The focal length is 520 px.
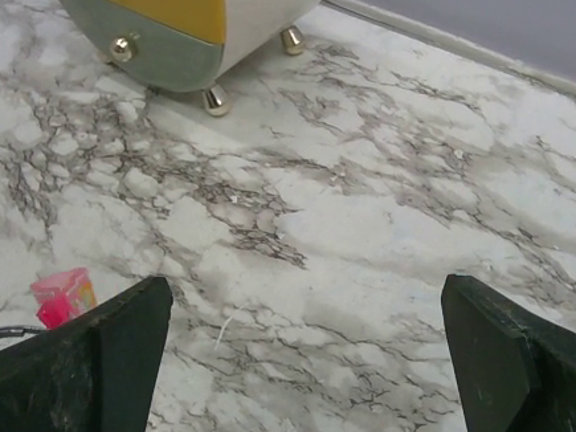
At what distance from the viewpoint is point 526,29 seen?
544 mm

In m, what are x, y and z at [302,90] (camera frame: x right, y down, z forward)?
(0.015, -0.127, 0.532)

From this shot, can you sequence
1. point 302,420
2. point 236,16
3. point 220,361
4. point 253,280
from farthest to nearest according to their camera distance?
1. point 236,16
2. point 253,280
3. point 220,361
4. point 302,420

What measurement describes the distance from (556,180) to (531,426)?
41.0cm

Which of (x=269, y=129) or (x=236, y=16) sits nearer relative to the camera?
(x=236, y=16)

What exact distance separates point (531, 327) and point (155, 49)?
1.440ft

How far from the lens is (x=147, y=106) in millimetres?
523

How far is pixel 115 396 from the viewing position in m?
0.112

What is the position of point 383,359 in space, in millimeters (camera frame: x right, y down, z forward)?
(64, 96, 343)

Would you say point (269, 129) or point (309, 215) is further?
point (269, 129)

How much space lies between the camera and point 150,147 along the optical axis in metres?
0.485

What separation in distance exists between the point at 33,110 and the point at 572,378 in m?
0.551

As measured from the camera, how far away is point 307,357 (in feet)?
1.139

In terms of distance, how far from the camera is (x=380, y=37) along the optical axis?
1.945 ft

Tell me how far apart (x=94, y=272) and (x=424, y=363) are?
9.76 inches

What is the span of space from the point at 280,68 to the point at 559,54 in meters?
0.300

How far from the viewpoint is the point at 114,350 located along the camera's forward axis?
11.1 cm

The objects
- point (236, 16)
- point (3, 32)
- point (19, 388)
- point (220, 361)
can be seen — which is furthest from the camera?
point (3, 32)

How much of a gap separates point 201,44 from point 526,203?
298mm

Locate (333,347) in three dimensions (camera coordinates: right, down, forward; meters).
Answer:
(0.031, 0.089, 0.350)

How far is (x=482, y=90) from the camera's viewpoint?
0.524 meters

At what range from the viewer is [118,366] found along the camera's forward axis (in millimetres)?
114

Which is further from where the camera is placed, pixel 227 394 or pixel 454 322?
pixel 227 394
